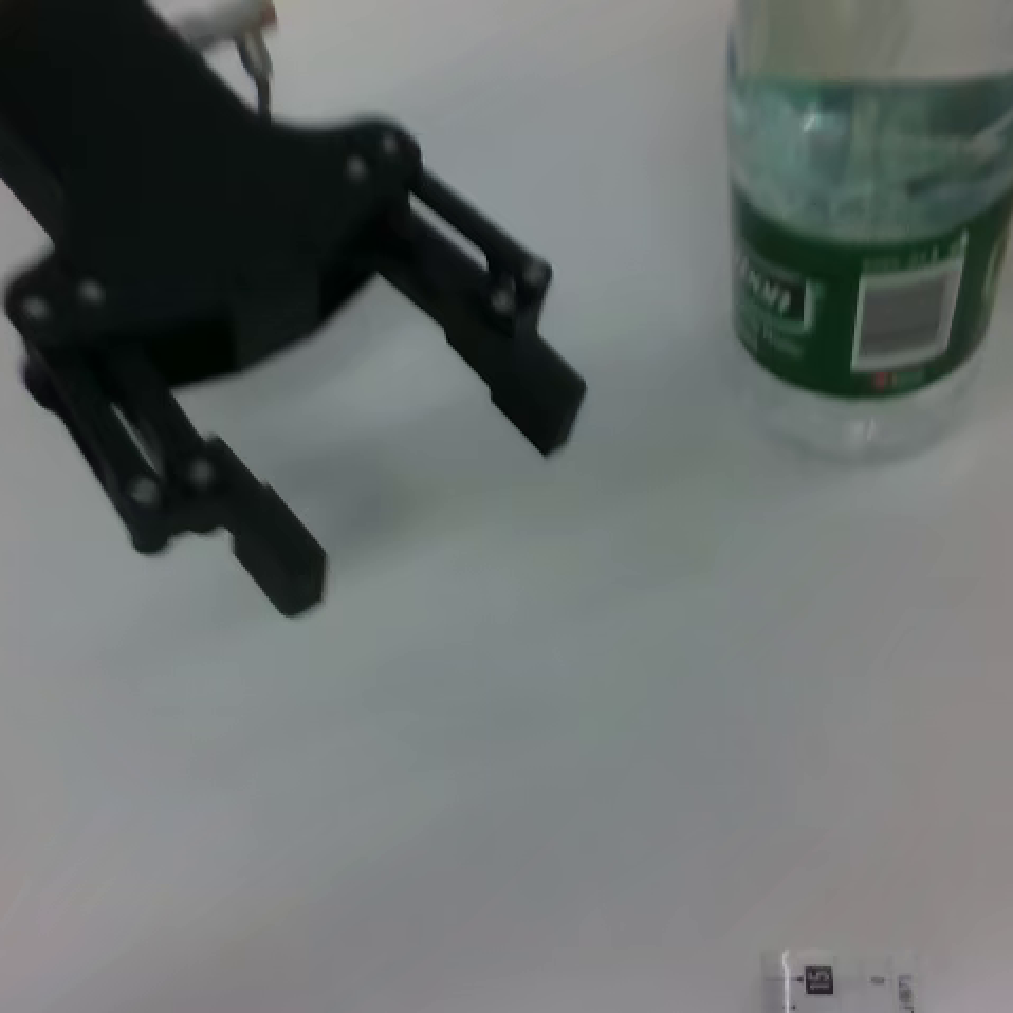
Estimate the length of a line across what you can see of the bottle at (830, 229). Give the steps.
Real size ≈ 5.5 cm
Edges: (734, 229), (1009, 229)
Apparent size = 1009 − 734 = 275 px
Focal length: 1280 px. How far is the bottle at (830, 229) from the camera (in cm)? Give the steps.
Distance = focal length × real size / apparent size = 1280 × 5.5 / 275 = 25.6 cm
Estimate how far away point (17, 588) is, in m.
0.345
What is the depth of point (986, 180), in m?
0.250
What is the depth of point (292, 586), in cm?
22.6
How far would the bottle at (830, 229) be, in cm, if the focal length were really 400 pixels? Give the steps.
Distance = focal length × real size / apparent size = 400 × 5.5 / 275 = 8.0 cm
